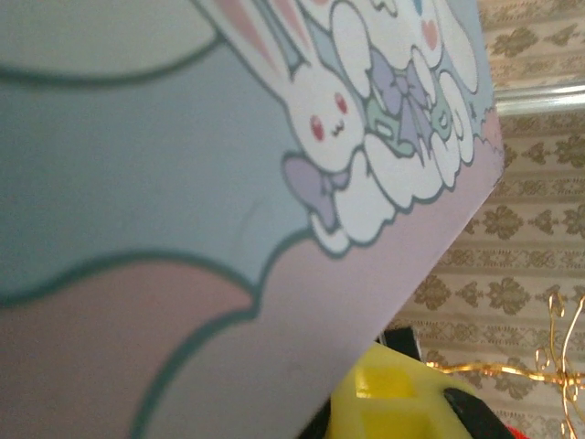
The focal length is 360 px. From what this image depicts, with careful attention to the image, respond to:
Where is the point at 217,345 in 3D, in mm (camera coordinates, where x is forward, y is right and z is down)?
(48, -11, 17)

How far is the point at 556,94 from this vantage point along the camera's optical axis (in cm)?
68.9

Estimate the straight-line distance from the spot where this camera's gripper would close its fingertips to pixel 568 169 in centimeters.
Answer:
78.7

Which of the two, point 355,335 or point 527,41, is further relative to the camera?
point 527,41

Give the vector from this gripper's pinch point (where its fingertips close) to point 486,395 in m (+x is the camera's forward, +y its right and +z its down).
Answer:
(0.524, 0.333, 0.273)

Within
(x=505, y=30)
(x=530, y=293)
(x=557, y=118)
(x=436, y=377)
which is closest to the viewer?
(x=436, y=377)

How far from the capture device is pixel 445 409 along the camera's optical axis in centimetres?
5.7

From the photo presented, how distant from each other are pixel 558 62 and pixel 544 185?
0.220 meters

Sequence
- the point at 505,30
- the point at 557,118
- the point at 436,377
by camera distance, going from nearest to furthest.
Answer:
the point at 436,377 → the point at 505,30 → the point at 557,118

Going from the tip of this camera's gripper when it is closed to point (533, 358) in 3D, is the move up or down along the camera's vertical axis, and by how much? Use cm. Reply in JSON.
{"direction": "down", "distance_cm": 20.5}

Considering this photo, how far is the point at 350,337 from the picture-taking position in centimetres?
6.7

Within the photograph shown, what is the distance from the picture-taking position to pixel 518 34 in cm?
58.4

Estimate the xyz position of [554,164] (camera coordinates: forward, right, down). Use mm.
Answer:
(682, 501, -108)

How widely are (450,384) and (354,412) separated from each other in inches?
0.79

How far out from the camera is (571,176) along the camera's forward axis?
66.7 centimetres

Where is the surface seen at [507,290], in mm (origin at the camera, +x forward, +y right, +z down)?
(650, 390, 129)

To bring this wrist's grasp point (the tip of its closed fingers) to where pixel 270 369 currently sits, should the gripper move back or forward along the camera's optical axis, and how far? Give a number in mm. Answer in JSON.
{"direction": "back", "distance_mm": 40}

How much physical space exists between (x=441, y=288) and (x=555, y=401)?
0.247 m

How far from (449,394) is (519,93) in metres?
0.826

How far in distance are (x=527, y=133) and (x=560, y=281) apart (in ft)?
0.970

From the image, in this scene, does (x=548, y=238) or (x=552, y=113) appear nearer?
(x=548, y=238)

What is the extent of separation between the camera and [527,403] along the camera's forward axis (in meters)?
0.596

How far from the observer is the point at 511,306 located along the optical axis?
25.22 inches

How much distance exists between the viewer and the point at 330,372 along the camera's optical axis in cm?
6.2

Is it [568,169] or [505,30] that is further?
[568,169]

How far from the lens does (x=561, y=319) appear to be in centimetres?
61.2

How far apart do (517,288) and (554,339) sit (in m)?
0.098
